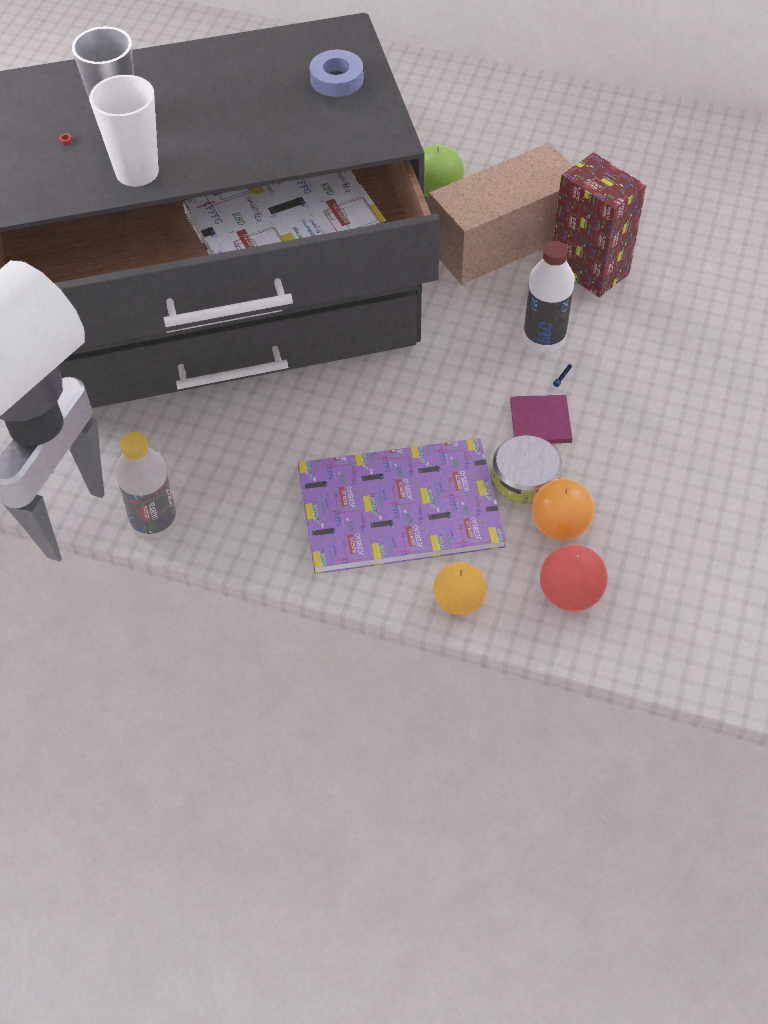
Question: The box located at (499,212) and the bottle located at (549,300): distance?
a) 0.09 m
b) 0.17 m
Answer: b)

Question: Tell me if the bottle located at (549,300) would slide into a 0.036 m opening without touching the sides.
a) Yes
b) No
Answer: b)

Question: Please check if the tile located at (542,417)'s width goes beyond 0.04 m.
a) No
b) Yes
Answer: b)

